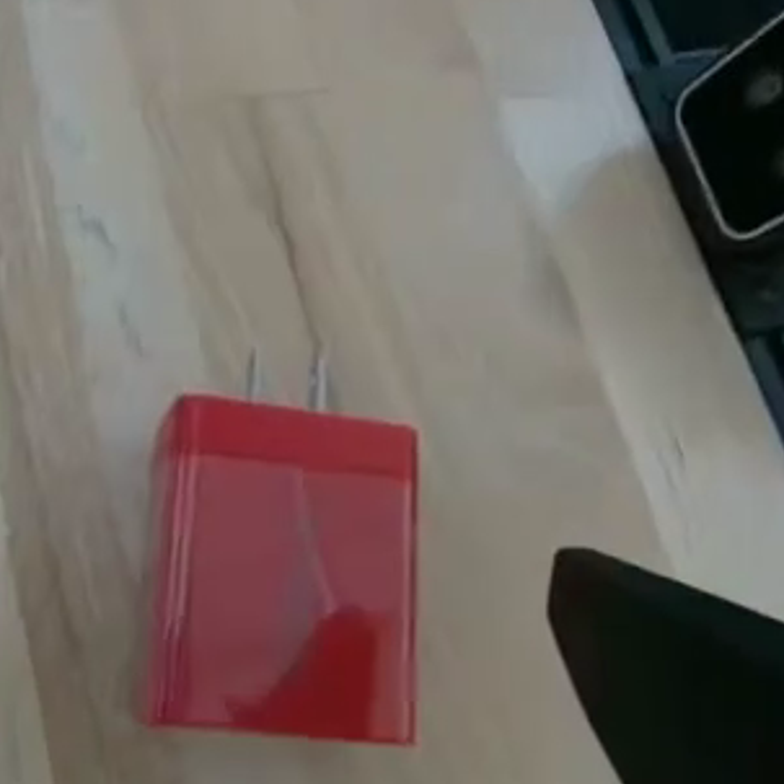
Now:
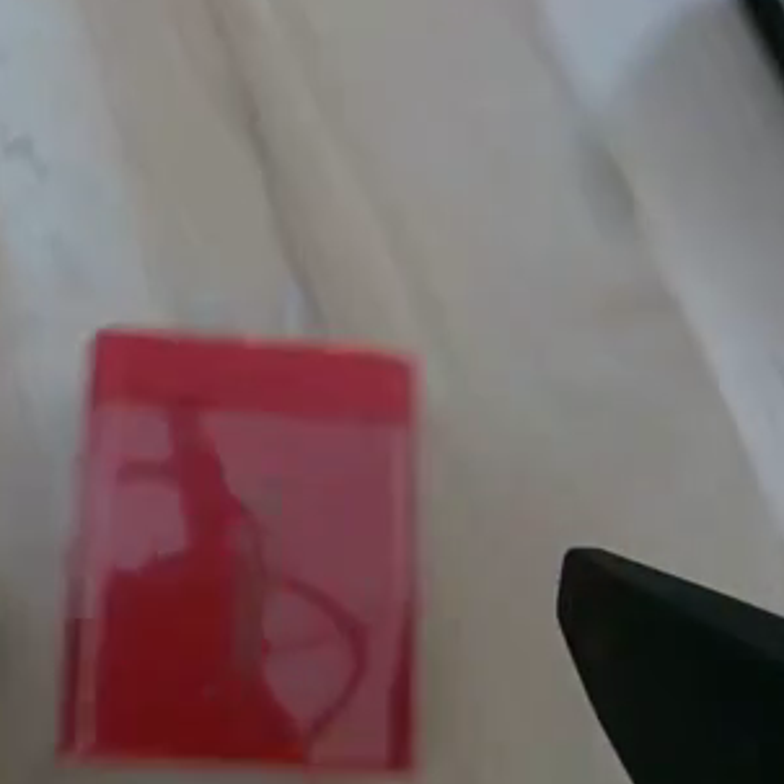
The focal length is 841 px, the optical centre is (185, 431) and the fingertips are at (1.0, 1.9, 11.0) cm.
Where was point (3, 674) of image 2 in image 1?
[82, 661]
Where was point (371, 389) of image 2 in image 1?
[388, 451]
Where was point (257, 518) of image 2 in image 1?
[304, 547]
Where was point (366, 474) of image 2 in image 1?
[383, 517]
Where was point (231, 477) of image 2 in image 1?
[284, 516]
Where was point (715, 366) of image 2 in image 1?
[630, 443]
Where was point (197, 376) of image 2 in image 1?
[258, 433]
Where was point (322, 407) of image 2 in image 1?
[354, 461]
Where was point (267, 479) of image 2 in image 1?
[311, 518]
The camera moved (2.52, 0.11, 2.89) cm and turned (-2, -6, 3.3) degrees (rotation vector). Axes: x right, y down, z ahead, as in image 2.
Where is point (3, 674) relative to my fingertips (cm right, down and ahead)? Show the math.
Same point in image 1: (82, 661)
Lens distortion: small
Corrected for the turn = (82, 661) rotated by (2, 6, -3.3) degrees = (183, 631)
Disparity in x = 183 − 3 = 180 px
Pixels from centre = 183 − 185 = -2 px
Depth = (focal length × move right − pixels from centre × move ahead) / disparity = (841 × 2.52 − (-2) × 2.89) / 180 = (2119.32 − (-5.78)) / 180 = 2125.1 / 180 = 11.8 cm
Right of the camera = (x − centre x) × depth / focal length = (3 − 185) × 11.8 / 841 = -2.6 cm
Down from the camera = (y − centre y) × depth / focal length = (674 − 431) × 11.8 / 841 = 3.4 cm
Offset = (right, down, depth) − fingertips = (-2.6, 3.4, 11.8) − (1.0, 1.9, 11.0) = (-3.6, 1.5, 0.8) cm
If I closed now, would that point be between the fingertips? maybe
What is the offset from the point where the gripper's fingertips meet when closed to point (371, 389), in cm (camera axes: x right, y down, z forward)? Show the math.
Same point in image 1: (388, 451)
Lens distortion: small
Corrected for the turn = (388, 451) rotated by (2, 6, -3.3) degrees = (484, 407)
Disparity in x = 484 − 371 = 113 px
Pixels from centre = 484 − 185 = 299 px
Depth = (focal length × move right − pixels from centre × move ahead) / disparity = (841 × 2.52 − 299 × 2.89) / 113 = (2119.32 − 864.11) / 113 = 1255.21 / 113 = 11.1 cm
Right of the camera = (x − centre x) × depth / focal length = (371 − 185) × 11.1 / 841 = 2.5 cm
Down from the camera = (y − centre y) × depth / focal length = (389 − 431) × 11.1 / 841 = -0.6 cm
Offset = (right, down, depth) − fingertips = (2.5, -0.6, 11.1) − (1.0, 1.9, 11.0) = (1.5, -2.5, 0.1) cm
If I closed now, would that point be between the fingertips? no
